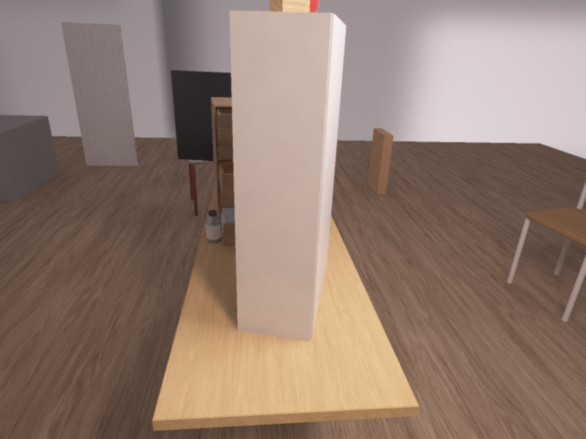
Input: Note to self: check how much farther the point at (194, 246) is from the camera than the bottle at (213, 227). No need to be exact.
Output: 1.4 meters
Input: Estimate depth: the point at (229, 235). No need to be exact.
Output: 1.3 meters
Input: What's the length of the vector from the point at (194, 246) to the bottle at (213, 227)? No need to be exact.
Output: 1.4 meters
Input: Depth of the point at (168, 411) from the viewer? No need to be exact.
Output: 0.7 meters
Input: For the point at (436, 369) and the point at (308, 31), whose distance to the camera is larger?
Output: the point at (436, 369)
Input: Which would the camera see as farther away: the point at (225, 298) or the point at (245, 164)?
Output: the point at (225, 298)
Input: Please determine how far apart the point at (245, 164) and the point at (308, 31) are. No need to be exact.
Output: 0.3 meters
